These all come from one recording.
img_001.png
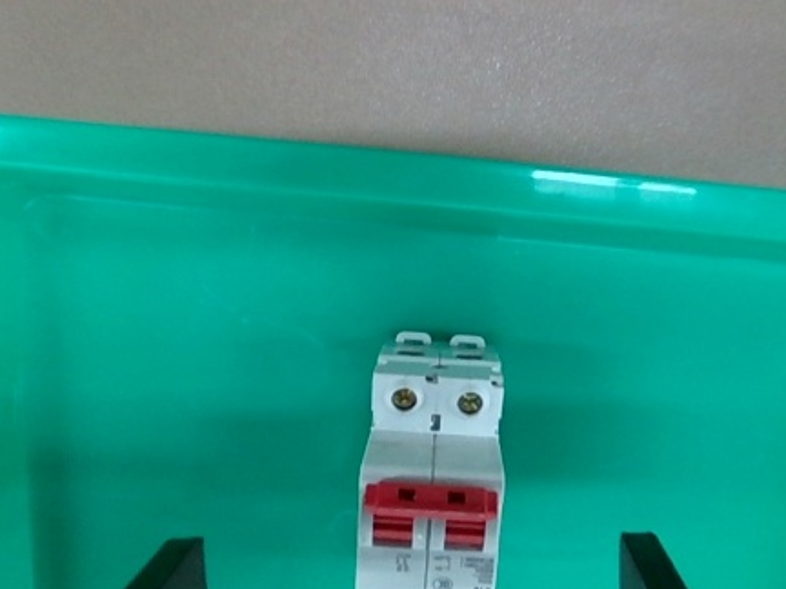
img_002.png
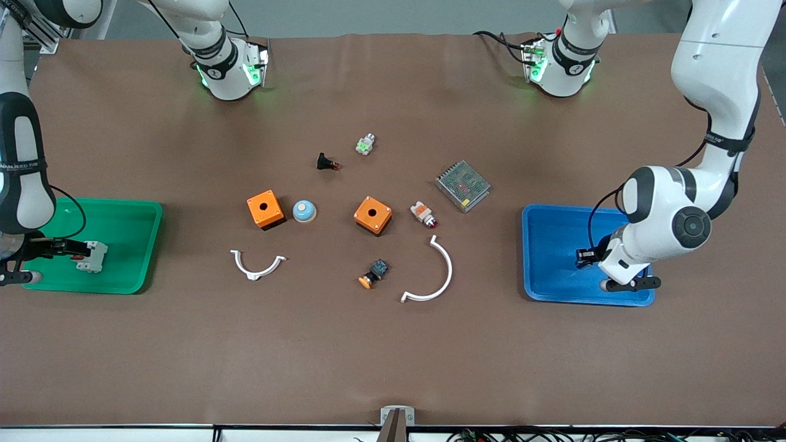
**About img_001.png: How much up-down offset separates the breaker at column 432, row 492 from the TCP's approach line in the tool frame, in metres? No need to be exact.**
0.01 m up

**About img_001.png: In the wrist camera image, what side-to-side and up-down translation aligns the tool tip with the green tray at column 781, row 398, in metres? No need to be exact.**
0.12 m right; 0.02 m up

